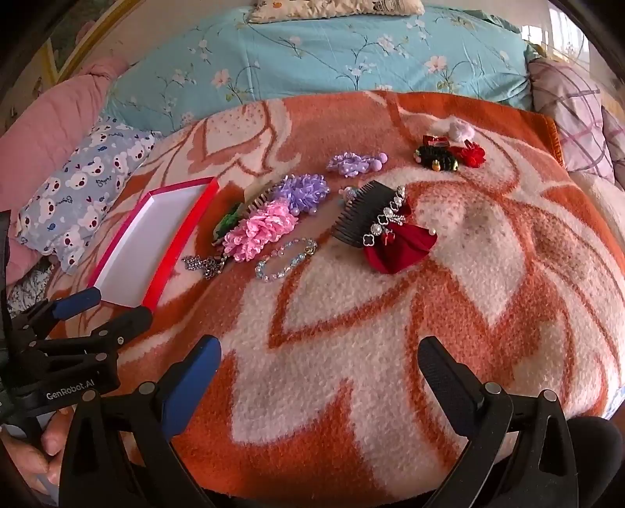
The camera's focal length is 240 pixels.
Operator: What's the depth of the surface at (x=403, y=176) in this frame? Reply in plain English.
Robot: In camera coordinates, the surface at (x=403, y=176) has a depth of 0.314 meters.
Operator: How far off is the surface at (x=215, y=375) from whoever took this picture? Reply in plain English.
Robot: By my estimate, the surface at (x=215, y=375) is 0.196 meters from the camera.
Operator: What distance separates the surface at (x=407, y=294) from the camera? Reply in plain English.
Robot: The surface at (x=407, y=294) appears at a camera distance of 0.197 meters.
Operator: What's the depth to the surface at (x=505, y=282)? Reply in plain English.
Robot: The surface at (x=505, y=282) has a depth from the camera of 0.179 meters.
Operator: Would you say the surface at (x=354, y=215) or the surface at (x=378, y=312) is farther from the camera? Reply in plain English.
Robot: Of the surface at (x=354, y=215) and the surface at (x=378, y=312), the more distant from the viewpoint is the surface at (x=354, y=215).
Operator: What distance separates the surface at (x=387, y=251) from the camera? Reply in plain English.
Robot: The distance from the camera to the surface at (x=387, y=251) is 0.224 meters.
